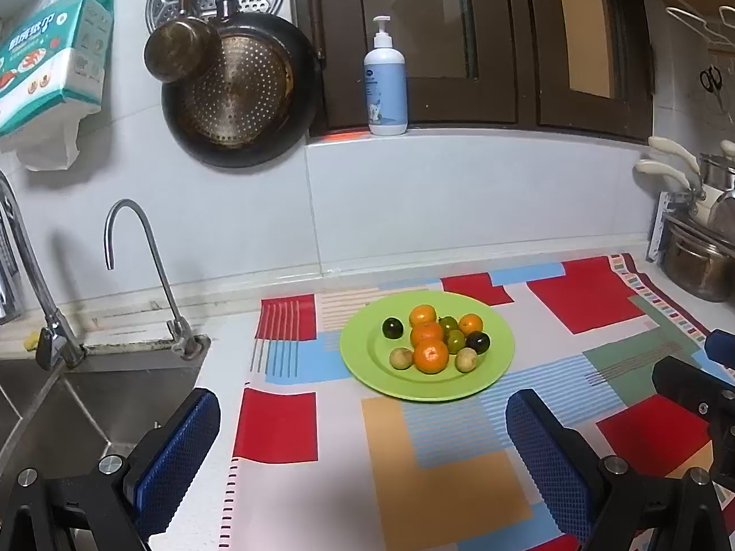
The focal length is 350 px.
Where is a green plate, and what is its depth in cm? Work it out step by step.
Location: (365, 346)
Endpoints: (340, 346), (514, 346)
Span in the image = 514 − 340 = 174 px
True span ≈ 21.6 cm
Depth = focal length × true span ÷ span in the image = 350 × 21.6 ÷ 174 = 43.4 cm
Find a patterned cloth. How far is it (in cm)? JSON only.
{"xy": [374, 517], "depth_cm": 24.6}
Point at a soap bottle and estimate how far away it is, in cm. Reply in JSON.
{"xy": [384, 64], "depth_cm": 41.0}
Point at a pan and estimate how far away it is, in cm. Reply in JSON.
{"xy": [248, 108], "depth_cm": 38.1}
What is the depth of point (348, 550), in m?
0.221
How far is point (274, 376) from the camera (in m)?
0.407
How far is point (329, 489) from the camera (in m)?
0.274
